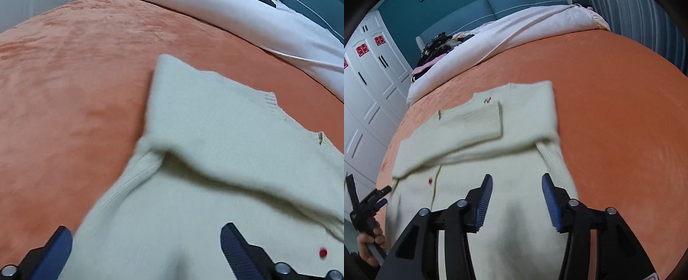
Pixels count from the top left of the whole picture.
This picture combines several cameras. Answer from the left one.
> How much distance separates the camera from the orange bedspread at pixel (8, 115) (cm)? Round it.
Around 16 cm.
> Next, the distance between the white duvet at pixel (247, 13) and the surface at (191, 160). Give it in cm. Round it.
Around 65 cm.
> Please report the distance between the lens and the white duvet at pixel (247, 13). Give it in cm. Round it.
Around 58 cm.
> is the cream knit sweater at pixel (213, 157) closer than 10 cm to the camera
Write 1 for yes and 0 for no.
0
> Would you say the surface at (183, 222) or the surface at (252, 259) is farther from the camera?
The surface at (183, 222).
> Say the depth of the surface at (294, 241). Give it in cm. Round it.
Around 17 cm.
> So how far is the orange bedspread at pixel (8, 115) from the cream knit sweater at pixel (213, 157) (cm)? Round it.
Around 20 cm.
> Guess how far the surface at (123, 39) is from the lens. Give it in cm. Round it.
Around 34 cm.
